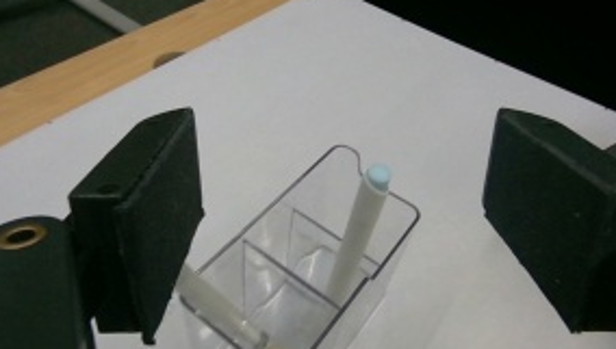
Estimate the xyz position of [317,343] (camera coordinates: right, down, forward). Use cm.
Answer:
(0.4, 7.0, 19.6)

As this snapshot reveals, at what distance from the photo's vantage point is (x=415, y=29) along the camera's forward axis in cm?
57.5

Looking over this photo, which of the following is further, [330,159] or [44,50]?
[44,50]

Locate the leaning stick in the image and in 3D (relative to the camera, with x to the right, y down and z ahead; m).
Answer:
[220,311], at (-0.038, 0.059, 0.205)

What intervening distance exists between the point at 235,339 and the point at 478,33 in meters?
0.835

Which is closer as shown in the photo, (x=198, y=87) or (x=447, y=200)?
(x=447, y=200)

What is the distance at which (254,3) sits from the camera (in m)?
0.618

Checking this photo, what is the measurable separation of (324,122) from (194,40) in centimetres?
20.9

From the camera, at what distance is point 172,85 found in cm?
46.0

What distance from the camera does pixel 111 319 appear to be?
0.265 ft

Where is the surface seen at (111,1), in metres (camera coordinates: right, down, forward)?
(-0.768, -0.680, 1.820)

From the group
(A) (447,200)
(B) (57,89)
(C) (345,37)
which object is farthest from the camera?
(C) (345,37)

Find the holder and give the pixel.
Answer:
[306,282]

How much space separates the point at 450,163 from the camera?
0.422 metres

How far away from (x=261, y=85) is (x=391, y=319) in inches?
10.45

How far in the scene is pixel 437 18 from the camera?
926 millimetres

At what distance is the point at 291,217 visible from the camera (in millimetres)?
261

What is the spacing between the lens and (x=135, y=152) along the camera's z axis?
8.8cm

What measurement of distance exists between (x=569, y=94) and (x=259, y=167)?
13.87 inches
